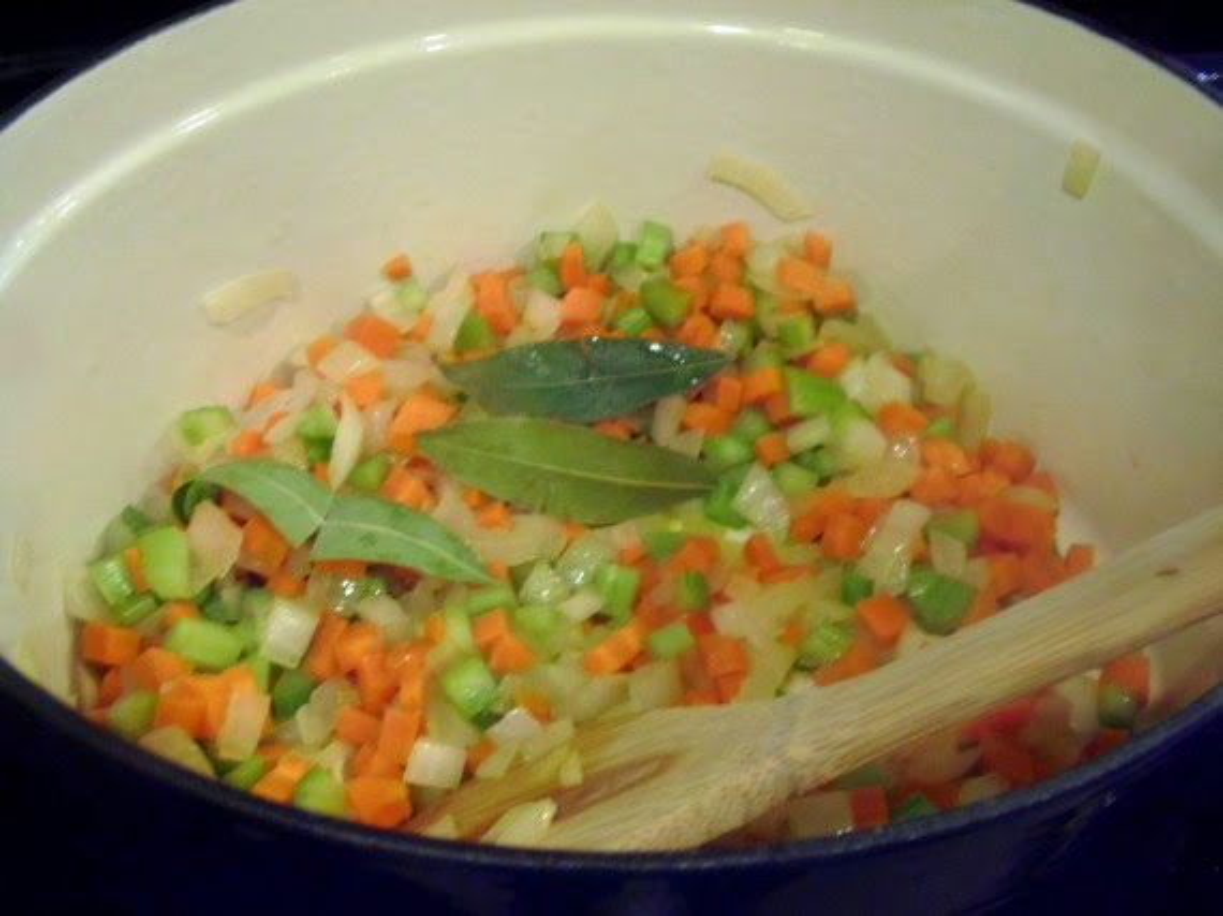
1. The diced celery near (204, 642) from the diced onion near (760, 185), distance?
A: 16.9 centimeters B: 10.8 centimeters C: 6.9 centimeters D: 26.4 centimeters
A
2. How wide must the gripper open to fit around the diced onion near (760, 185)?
0.8 centimeters
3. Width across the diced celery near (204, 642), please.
1.0 centimeters
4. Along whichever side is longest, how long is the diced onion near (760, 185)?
2.7 centimeters
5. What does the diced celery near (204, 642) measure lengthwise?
1.6 centimeters
